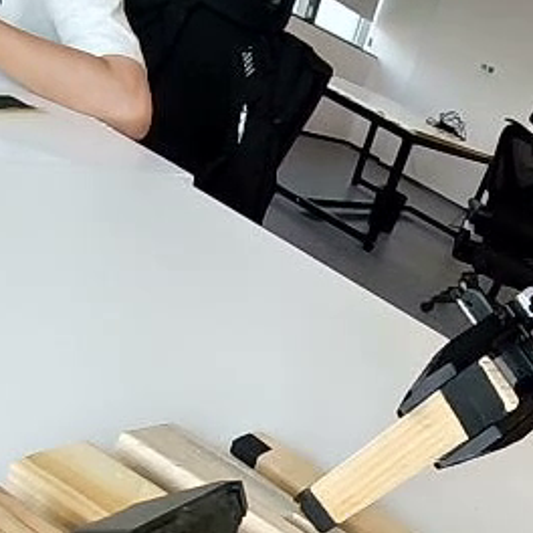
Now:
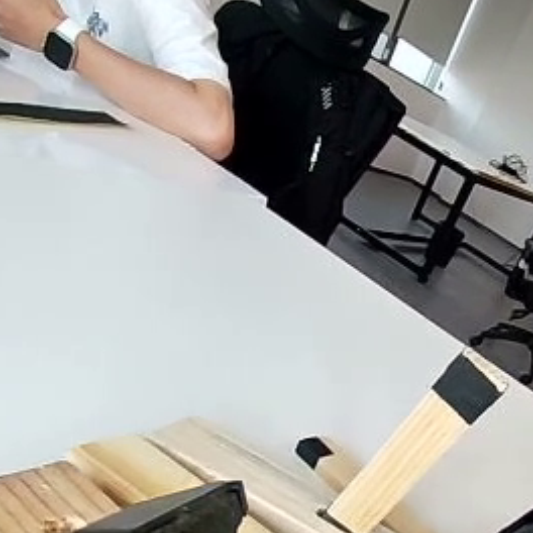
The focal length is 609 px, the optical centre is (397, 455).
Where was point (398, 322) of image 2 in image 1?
[341, 298]
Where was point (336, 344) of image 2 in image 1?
[278, 328]
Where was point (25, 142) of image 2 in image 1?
out of view
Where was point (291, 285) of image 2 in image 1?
[227, 269]
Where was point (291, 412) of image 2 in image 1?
[236, 405]
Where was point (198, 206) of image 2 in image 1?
[121, 191]
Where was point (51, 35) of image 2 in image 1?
out of view
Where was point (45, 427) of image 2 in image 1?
out of view
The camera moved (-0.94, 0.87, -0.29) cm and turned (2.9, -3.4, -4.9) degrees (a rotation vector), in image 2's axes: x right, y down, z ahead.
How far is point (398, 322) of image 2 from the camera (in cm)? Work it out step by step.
Same point in image 1: (341, 298)
Lens distortion: small
Corrected for the turn = (341, 298) rotated by (-2.9, 3.4, 4.9) degrees = (390, 328)
Disparity in x = 390 − 398 = -8 px, too small to triangulate
Estimated depth ≈ 68.3 cm
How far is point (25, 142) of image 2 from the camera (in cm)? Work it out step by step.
Same point in image 1: out of view, so can't triangulate
Estimated depth ≈ 59.9 cm
